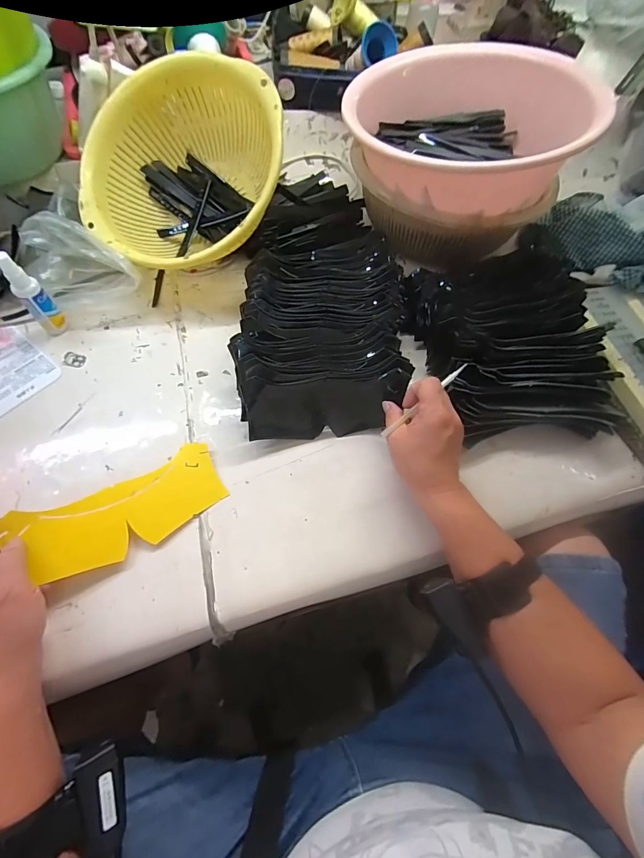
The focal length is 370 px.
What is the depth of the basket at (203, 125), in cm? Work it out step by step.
Opposite edges: (180, 52), (180, 270)
Actual size ≈ 31.5 cm
Apparent size = 270 - 52 = 218 px
Distance = focal length · actual size / apparent size = 370 · 31.5 / 218 = 53.5 cm
